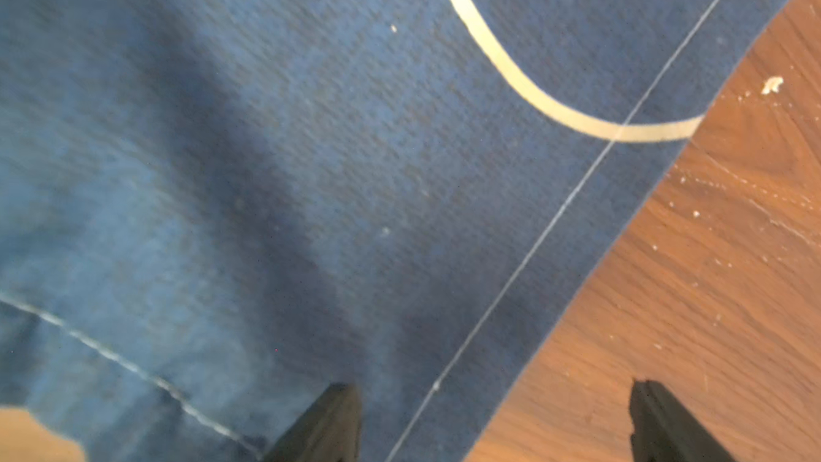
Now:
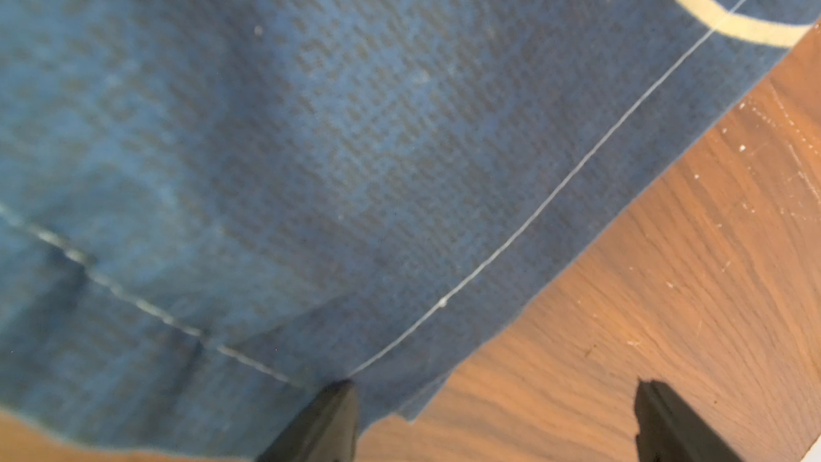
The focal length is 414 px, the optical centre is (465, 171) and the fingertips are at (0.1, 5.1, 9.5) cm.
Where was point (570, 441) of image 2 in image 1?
out of view
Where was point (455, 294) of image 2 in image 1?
[445, 377]
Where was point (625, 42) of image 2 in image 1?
[539, 168]
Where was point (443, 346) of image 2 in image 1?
[446, 427]
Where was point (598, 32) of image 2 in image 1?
[514, 167]
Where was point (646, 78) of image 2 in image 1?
[566, 188]
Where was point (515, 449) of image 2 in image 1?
out of view
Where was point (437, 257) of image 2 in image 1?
[425, 352]
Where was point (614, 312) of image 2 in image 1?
[605, 379]
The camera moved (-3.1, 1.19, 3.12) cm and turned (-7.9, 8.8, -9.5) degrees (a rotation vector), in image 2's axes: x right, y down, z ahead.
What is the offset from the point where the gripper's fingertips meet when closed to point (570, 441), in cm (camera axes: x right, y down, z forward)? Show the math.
Same point in image 1: out of view, so can't triangulate
Depth by eye: about 14.3 cm
Right of the camera: about 3.6 cm
Down from the camera: about 8.7 cm
From the fingertips = (right, down, depth) - fingertips = (3.6, 8.7, 14.3) - (0.1, 5.1, 9.5) = (3.5, 3.6, 4.8) cm
If I closed now, would that point be between the fingertips? no
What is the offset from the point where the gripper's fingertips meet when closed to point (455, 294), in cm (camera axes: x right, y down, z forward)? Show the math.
Same point in image 1: (445, 377)
Lens distortion: small
With the camera's turn undone = (445, 377) rotated by (7.9, -8.8, 9.5) degrees = (355, 303)
Shift in x = 355 - 455 = -100 px
Pixels from centre = 355 - 465 = -110 px
Depth = (focal length * move right - pixels from centre * move ahead) / shift = (414 * (-3.1) - (-110) * 3.12) / (-100) = (-1283.4 - (-343.2)) / (-100) = -940.2 / (-100) = 9.4 cm
Right of the camera: about -0.2 cm
Down from the camera: about 2.6 cm
From the fingertips = (right, down, depth) - fingertips = (-0.2, 2.6, 9.4) - (0.1, 5.1, 9.5) = (-0.3, -2.5, -0.1) cm
If I closed now, would that point be between the fingertips? no
